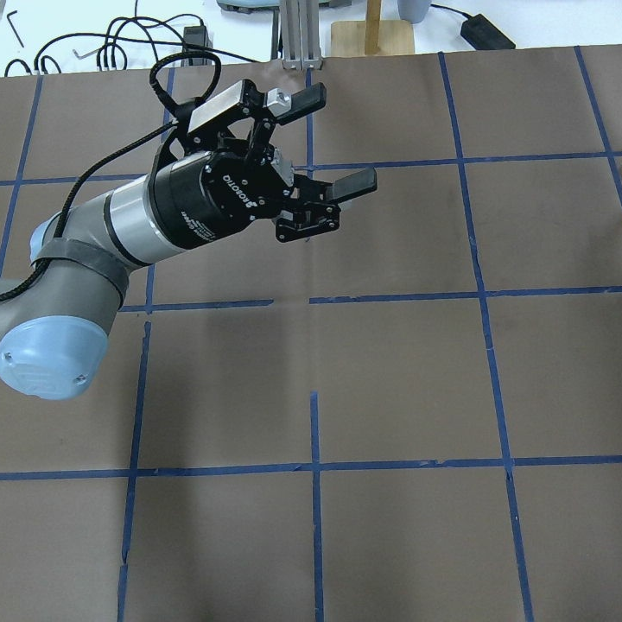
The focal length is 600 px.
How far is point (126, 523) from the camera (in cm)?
76.8
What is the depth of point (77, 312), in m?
0.487
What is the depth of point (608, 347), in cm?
83.0
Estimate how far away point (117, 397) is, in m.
0.839
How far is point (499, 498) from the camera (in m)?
0.757
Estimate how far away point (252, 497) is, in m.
0.775
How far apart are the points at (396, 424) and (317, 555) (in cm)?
19.3
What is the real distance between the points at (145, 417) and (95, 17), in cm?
90.9
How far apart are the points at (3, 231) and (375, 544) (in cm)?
73.6
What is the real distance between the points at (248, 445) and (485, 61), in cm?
77.0
